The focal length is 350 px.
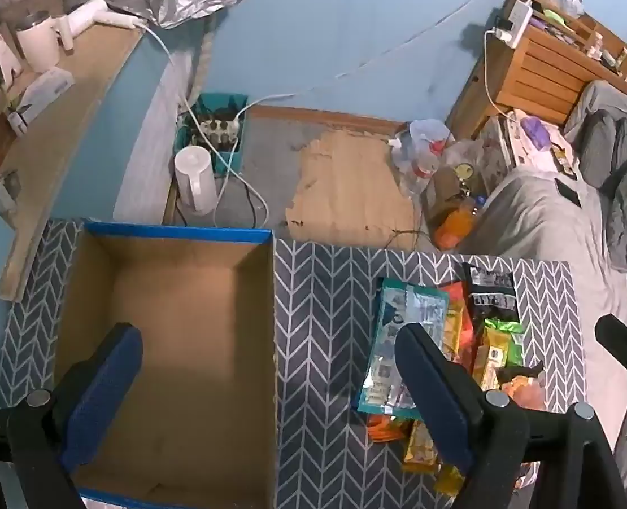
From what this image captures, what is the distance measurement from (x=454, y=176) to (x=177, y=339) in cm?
115.8

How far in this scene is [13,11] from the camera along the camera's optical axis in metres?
0.662

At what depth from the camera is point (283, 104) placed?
4.655 feet

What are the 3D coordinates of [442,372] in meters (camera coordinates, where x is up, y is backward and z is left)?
(-0.033, -0.090, -0.037)

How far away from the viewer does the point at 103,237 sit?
0.353m

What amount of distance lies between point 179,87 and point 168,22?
1.625 feet

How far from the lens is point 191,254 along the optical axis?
39.9 cm

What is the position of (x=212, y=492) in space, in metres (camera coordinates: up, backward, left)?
(-0.281, -0.321, 0.106)

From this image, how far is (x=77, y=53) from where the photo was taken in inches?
21.72

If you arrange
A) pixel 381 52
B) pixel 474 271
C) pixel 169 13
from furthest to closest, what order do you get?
pixel 381 52
pixel 169 13
pixel 474 271

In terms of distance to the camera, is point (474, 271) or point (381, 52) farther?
point (381, 52)

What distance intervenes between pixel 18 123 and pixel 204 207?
78.0 centimetres

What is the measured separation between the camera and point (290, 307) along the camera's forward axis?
445 millimetres

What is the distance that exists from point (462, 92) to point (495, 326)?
125.6 cm

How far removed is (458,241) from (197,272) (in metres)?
1.105

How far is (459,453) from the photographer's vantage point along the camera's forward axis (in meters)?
0.071

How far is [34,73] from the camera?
0.506 m

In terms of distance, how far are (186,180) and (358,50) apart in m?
0.822

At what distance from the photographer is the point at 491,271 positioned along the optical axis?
1.588 ft

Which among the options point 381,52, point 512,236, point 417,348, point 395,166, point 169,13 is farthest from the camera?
point 395,166

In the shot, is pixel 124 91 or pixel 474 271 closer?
pixel 474 271

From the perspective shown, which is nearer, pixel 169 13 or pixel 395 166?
pixel 169 13

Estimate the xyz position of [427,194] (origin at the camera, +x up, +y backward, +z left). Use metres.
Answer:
(0.238, -1.353, -0.471)
